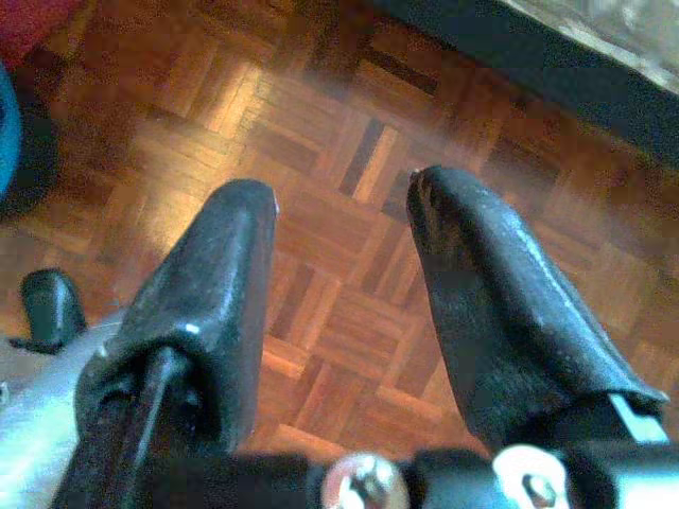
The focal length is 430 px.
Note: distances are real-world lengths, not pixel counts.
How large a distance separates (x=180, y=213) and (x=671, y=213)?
853 millimetres

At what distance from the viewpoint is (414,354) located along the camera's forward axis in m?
0.70

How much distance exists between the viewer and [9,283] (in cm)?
62.3

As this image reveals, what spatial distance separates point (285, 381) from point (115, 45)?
56.1 centimetres

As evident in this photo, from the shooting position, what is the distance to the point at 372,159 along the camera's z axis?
26.32 inches

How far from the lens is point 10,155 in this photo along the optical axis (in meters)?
0.46

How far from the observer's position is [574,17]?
0.46 meters

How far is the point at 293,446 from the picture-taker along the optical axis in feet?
2.28

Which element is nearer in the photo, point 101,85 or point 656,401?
point 656,401

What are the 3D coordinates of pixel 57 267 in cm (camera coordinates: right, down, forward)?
(-41.3, 2.3, 62.6)

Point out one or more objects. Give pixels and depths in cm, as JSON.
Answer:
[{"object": "parquet floor", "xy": [350, 309], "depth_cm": 68.1}]

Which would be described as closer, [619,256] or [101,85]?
[101,85]

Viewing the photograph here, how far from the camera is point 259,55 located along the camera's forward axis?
0.64m

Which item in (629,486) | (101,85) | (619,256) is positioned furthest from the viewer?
(619,256)

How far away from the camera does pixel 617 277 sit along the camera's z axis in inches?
30.18

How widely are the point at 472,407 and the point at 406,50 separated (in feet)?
2.25

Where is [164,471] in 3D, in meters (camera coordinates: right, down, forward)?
(-0.021, 0.026, 0.051)

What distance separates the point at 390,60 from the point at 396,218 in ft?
0.80
